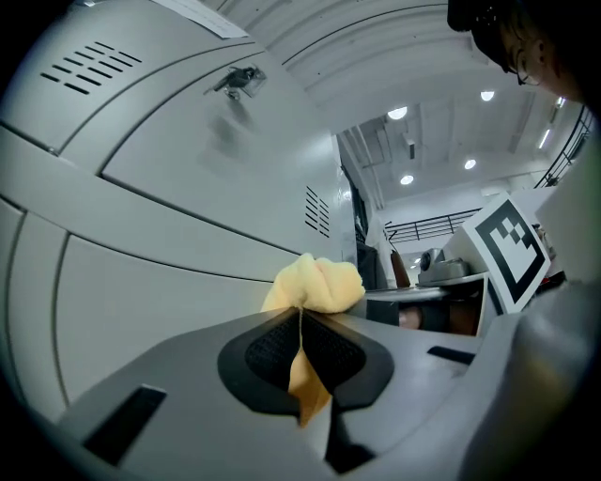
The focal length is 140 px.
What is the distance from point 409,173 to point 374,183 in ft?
4.462

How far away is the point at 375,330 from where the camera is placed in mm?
64

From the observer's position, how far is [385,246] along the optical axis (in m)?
0.957

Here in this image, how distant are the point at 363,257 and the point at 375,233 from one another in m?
0.254

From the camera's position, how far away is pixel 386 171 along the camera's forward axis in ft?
13.766

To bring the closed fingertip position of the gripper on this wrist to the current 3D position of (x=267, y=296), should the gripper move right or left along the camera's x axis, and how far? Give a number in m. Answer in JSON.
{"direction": "left", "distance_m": 0.035}

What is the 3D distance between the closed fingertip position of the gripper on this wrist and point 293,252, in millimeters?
53

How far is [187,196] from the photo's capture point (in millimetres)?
71

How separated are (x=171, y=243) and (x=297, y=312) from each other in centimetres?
9.6

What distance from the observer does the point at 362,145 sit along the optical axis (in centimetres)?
344.8

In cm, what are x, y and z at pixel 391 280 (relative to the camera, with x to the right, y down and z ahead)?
(59.9, 28.0, 81.4)

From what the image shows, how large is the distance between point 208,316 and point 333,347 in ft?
0.249

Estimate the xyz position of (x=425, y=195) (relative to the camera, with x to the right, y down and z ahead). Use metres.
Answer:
(5.139, -1.708, 4.526)

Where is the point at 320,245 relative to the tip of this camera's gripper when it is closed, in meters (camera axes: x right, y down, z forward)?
(0.021, -0.042, 0.084)

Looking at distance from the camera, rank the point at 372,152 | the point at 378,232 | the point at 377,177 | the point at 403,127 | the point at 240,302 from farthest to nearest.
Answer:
the point at 377,177, the point at 372,152, the point at 403,127, the point at 378,232, the point at 240,302

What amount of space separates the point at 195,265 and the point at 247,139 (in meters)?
0.119

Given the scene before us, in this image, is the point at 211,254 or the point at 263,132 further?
the point at 263,132

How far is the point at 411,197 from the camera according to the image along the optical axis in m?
4.881

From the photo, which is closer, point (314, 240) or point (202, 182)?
point (202, 182)

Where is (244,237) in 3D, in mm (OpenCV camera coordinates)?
(-40, 0, 101)

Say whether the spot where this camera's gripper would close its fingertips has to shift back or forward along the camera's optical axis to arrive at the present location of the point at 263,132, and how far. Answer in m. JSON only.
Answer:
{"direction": "forward", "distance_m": 0.025}

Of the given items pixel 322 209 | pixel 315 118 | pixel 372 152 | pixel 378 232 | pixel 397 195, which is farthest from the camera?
pixel 397 195

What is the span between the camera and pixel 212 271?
0.077 meters

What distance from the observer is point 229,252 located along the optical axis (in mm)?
89

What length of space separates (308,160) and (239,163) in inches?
5.49

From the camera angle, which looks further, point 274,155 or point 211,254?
point 274,155

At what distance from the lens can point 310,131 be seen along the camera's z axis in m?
0.247
